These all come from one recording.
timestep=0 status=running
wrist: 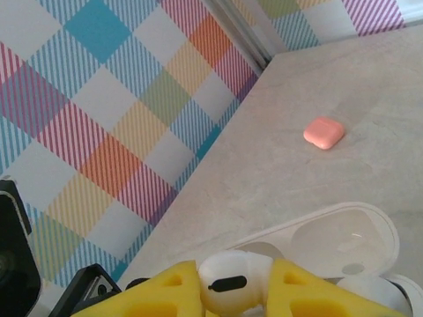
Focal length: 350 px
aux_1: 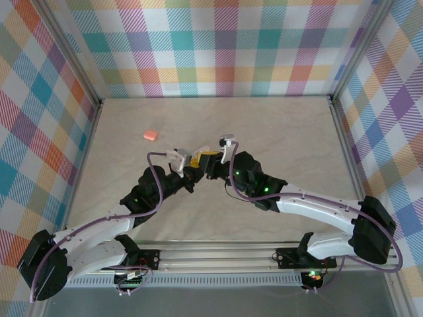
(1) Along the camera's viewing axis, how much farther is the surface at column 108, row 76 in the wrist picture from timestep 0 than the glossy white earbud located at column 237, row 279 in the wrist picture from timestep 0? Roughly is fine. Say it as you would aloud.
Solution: Twenty-two inches
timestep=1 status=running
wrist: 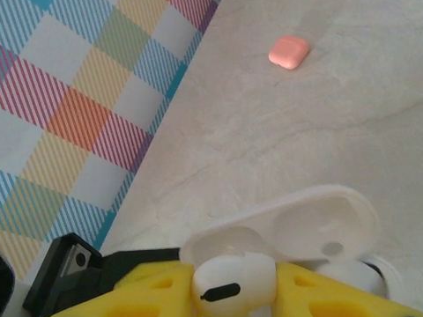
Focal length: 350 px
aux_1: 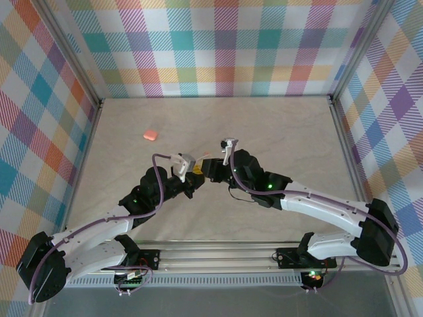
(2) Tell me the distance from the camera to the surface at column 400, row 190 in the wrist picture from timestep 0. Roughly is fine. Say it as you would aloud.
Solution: Fifteen inches
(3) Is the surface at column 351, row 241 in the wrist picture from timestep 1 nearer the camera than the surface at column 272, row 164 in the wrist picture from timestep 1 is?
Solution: Yes
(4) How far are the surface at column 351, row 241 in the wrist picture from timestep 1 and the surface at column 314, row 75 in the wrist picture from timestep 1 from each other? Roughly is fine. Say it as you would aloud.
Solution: Fifteen inches
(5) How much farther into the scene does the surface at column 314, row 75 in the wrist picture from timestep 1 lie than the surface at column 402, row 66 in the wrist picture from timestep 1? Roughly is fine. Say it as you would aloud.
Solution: Three inches
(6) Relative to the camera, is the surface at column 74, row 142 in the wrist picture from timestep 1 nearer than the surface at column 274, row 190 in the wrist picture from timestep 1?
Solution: No
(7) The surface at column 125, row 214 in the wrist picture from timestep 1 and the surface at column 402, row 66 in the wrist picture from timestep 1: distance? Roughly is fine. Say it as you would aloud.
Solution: Nineteen inches
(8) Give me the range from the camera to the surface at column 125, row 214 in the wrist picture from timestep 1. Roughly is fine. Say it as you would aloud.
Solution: Twenty-four inches
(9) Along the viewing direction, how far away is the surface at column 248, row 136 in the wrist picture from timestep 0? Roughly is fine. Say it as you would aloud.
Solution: Twenty-five inches
